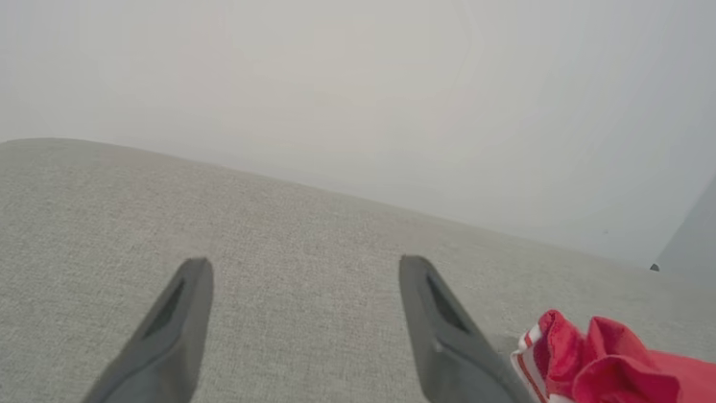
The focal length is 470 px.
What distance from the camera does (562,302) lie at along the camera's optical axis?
36.0 cm

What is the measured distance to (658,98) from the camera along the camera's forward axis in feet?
2.077

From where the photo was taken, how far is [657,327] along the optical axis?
36.2 centimetres

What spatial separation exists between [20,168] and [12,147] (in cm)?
5.8

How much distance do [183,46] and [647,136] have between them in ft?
2.038

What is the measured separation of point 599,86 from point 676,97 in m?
0.103

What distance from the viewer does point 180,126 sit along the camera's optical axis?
0.628 m

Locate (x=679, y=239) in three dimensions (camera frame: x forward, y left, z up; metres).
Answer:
(0.735, -0.474, -0.056)

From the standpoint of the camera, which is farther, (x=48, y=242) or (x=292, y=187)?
(x=292, y=187)

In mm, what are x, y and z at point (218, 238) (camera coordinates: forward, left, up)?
(337, 102, -27)

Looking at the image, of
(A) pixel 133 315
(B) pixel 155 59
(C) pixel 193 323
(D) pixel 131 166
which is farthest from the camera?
(B) pixel 155 59

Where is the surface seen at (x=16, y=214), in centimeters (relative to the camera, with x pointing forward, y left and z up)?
(31.6, 24.6, -1.0)

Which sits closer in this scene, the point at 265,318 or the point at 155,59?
the point at 265,318

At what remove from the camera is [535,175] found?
0.685 meters

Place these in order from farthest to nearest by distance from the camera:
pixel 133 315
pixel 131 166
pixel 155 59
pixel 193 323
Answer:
pixel 155 59, pixel 131 166, pixel 133 315, pixel 193 323

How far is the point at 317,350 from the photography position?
0.268 meters

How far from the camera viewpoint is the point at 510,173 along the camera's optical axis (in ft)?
2.239

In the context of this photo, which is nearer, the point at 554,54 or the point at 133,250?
the point at 133,250

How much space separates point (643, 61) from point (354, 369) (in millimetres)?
560

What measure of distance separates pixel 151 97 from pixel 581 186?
0.610m

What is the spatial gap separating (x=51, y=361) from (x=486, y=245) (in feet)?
1.074

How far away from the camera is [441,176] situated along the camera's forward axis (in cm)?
68.0

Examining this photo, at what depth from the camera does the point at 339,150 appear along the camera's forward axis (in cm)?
65.4
